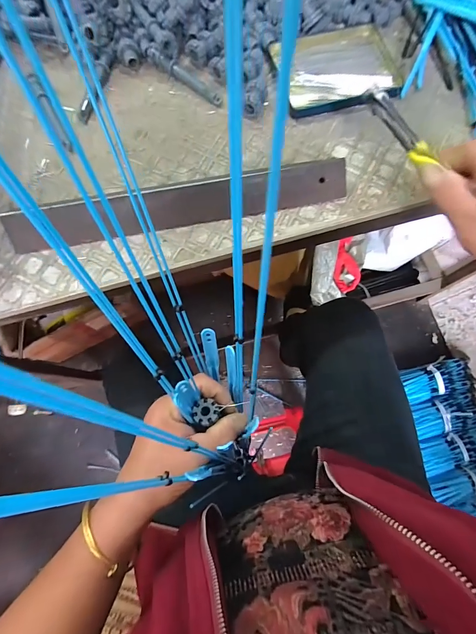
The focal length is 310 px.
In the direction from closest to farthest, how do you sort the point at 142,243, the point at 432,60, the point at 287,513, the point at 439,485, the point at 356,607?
1. the point at 356,607
2. the point at 287,513
3. the point at 142,243
4. the point at 432,60
5. the point at 439,485

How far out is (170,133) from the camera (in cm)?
33.4

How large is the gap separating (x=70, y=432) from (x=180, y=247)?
0.940 m

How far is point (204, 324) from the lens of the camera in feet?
3.523

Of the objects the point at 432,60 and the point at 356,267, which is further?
the point at 356,267

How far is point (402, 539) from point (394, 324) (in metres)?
1.015

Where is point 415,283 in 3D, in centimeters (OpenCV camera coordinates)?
(61.2, -11.5, 108.5)

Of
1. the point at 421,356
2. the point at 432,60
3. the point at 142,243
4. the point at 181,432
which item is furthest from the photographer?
the point at 421,356

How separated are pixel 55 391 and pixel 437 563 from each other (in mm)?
209

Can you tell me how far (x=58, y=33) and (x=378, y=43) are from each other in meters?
0.354

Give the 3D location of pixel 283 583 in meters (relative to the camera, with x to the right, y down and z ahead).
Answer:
(0.029, 0.169, 0.199)

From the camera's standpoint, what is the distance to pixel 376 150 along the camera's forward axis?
32.8 centimetres

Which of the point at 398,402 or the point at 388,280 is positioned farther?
the point at 388,280

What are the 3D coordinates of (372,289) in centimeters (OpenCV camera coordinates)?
(44.0, -9.1, 103.1)

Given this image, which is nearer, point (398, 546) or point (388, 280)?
point (398, 546)

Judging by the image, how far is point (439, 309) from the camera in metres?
1.081

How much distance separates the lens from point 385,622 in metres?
0.166

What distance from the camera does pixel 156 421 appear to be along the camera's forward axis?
0.241 m

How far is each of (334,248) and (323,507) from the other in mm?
678

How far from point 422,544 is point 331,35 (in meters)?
0.494

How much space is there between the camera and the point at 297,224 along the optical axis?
303 millimetres

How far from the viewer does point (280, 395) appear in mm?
1023

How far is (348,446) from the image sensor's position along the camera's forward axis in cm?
39.3
